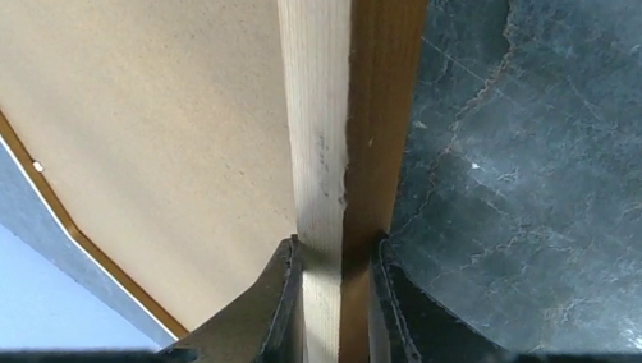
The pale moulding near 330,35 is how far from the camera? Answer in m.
0.098 m.

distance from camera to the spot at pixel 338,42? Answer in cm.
9.8 cm.

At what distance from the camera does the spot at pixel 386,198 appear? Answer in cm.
13.5 cm.

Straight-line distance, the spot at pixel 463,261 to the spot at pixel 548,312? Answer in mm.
41 mm.

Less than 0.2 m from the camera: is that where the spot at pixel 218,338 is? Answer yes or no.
Yes.

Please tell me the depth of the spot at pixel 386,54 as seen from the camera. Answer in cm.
10.3 cm.

